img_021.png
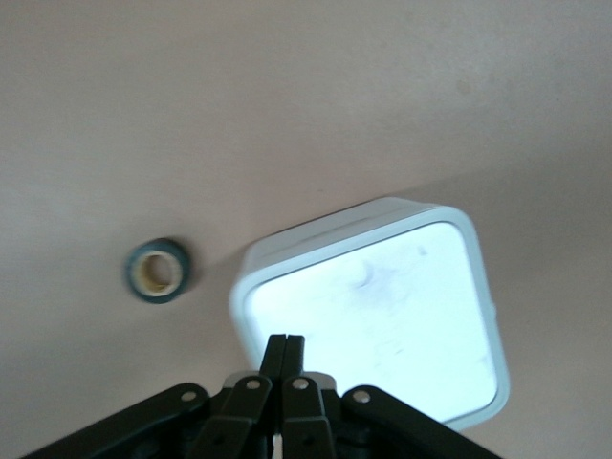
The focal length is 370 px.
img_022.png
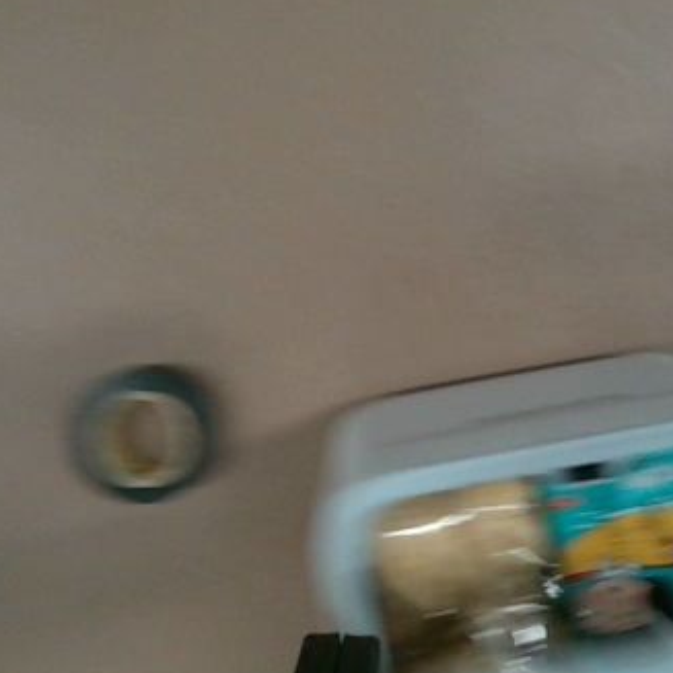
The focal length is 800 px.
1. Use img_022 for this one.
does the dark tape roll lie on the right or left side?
left
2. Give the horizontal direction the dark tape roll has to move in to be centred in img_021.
right
